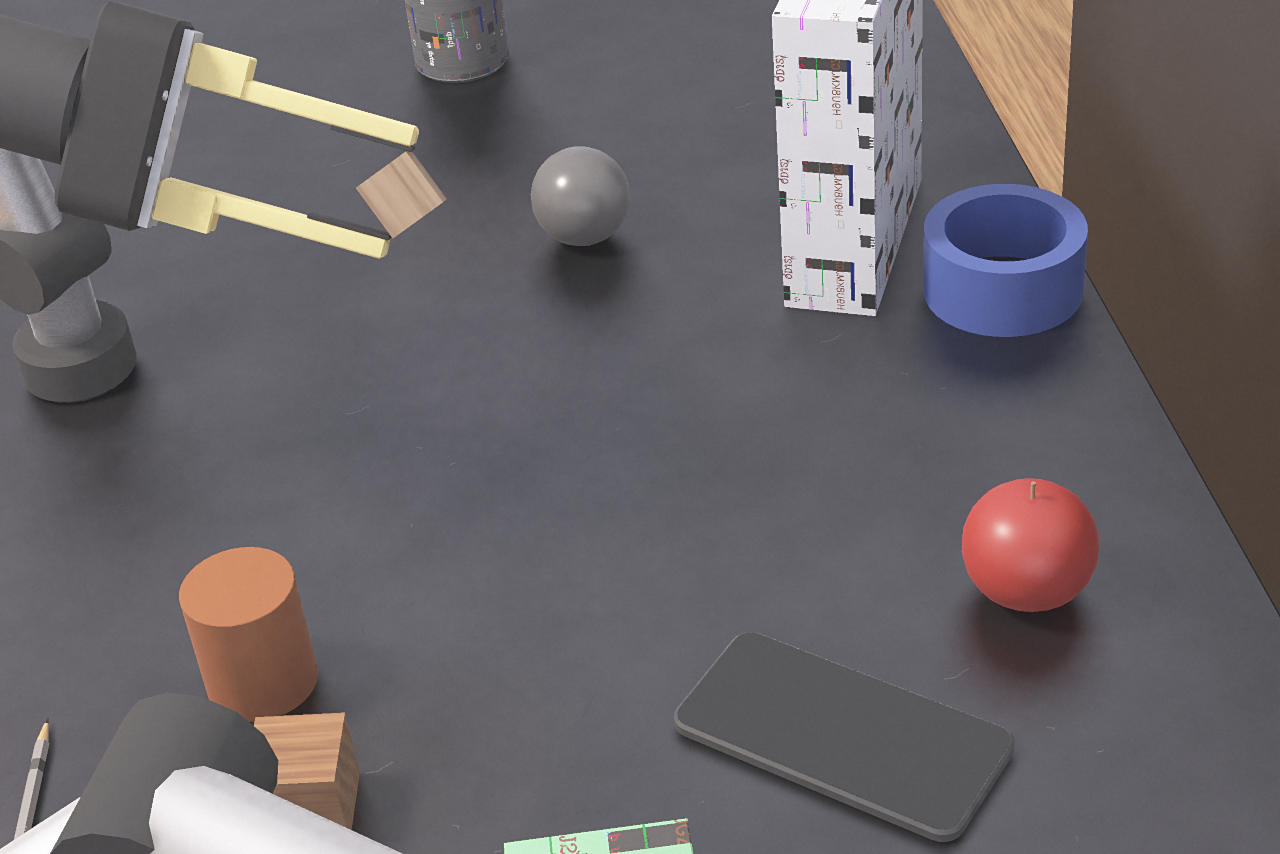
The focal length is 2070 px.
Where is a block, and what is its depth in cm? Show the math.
Location: (401, 193)
Edge pixels: (375, 212), (427, 174)
Span in the image = sqrt((427 - 375)^2 + (212 - 174)^2) = 64 px
True span ≈ 3.3 cm
Depth = focal length * true span / span in the image = 2070 * 3.3 / 64 = 106.7 cm
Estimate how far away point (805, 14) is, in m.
1.199
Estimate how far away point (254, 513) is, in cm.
121.4
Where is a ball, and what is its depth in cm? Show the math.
Location: (580, 196)
Edge pixels: (580, 146), (580, 245)
Span in the image = 245 - 146 = 99 px
True span ≈ 6.5 cm
Depth = focal length * true span / span in the image = 2070 * 6.5 / 99 = 135.9 cm
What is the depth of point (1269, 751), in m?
1.012
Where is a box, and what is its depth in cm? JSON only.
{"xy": [846, 145], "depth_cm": 124.3}
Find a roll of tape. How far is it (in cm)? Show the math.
Location: (998, 284)
Edge pixels: (924, 258), (1085, 262)
Span in the image = sqrt((1085 - 924)^2 + (262 - 258)^2) = 161 px
True span ≈ 9.9 cm
Depth = focal length * true span / span in the image = 2070 * 9.9 / 161 = 127.3 cm
